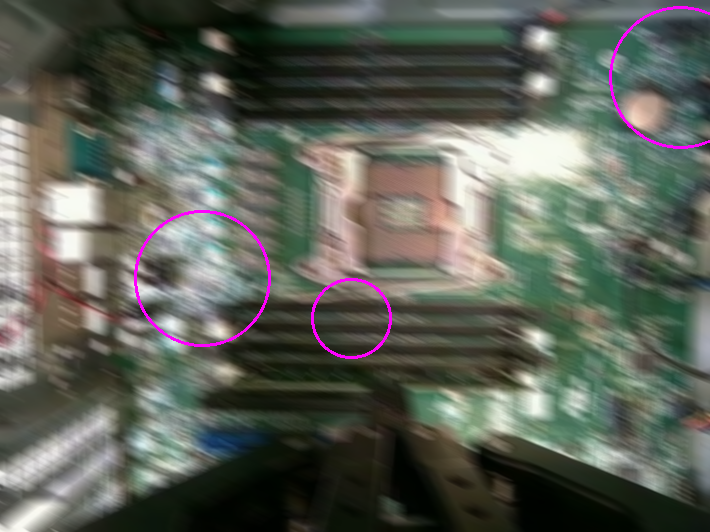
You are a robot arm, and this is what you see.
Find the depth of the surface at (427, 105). 0.210 meters
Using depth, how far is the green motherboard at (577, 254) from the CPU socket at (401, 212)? 0.089 meters
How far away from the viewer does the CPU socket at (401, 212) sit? 0.214 meters
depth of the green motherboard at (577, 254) 0.212 meters
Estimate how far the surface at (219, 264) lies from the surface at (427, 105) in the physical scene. 0.130 meters
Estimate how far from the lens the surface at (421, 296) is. 0.215 meters
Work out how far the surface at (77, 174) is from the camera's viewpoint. 0.212 meters
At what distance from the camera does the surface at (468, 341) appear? 0.215 meters
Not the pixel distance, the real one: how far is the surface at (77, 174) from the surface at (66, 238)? 0.037 meters
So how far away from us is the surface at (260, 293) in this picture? 0.221 meters
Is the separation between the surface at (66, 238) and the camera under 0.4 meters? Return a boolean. true
